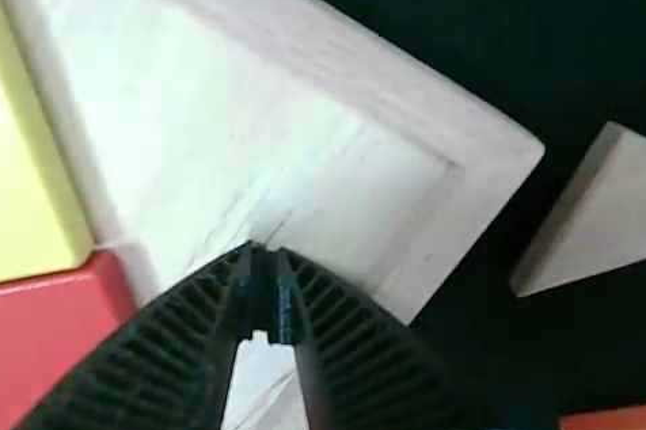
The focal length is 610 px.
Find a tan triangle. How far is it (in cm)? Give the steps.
Pixel: (641, 201)
Endpoints: (599, 136), (637, 260)
Apparent span = sqrt((637 - 599)^2 + (260 - 136)^2) = 130 px
Physical span ≈ 2.5 cm
Depth = focal length * physical span / apparent span = 610 * 2.5 / 130 = 11.7 cm
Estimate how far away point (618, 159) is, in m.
0.107
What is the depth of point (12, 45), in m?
0.110
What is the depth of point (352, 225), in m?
0.122
